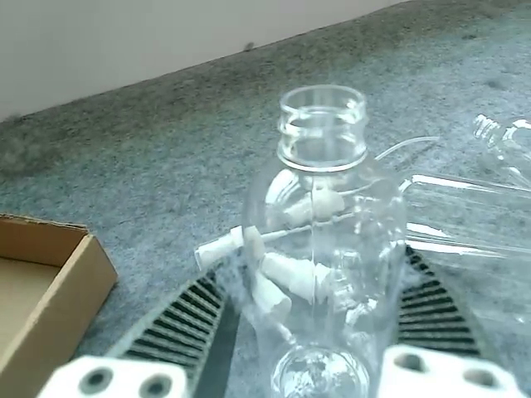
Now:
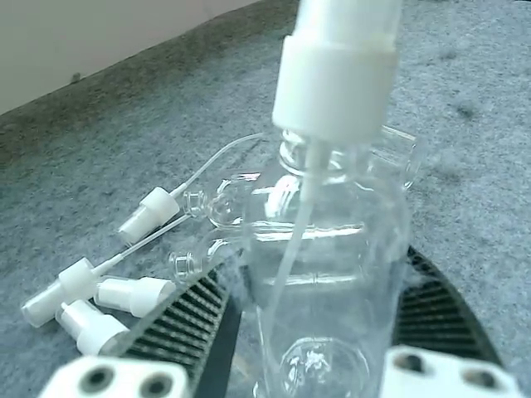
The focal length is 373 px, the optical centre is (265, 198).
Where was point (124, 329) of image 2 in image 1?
[286, 301]
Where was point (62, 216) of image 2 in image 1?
[229, 176]
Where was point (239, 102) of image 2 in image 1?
[413, 98]
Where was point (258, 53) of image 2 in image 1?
[438, 50]
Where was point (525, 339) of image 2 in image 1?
out of view
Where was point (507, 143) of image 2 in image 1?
out of view
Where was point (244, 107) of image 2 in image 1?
[418, 105]
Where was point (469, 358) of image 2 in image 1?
on the gripper
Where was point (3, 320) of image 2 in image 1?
[171, 257]
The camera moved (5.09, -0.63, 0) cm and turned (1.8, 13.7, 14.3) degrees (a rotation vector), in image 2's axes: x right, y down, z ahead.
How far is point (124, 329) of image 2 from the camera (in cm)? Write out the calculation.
In image 1: (286, 301)
Lens distortion: small
With the camera's turn undone = (286, 301) rotated by (-1.8, -13.7, -14.3) degrees = (224, 317)
Disparity in x = 224 - 124 = 100 px
Pixels from centre = 224 - 265 = -41 px
Depth = (focal length * move right - pixels from centre * move ahead) / disparity = (373 * 5.09 - (-41) * 0) / 100 = (1898.57 - 0) / 100 = 1898.57 / 100 = 19.0 cm
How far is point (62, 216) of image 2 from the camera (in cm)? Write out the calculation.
In image 1: (229, 176)
Lens distortion: small
With the camera's turn undone = (229, 176) rotated by (-1.8, -13.7, -14.3) degrees = (133, 208)
Disparity in x = 133 - 62 = 71 px
Pixels from centre = 133 - 265 = -132 px
Depth = (focal length * move right - pixels from centre * move ahead) / disparity = (373 * 5.09 - (-132) * 0) / 71 = (1898.57 - 0) / 71 = 1898.57 / 71 = 26.7 cm
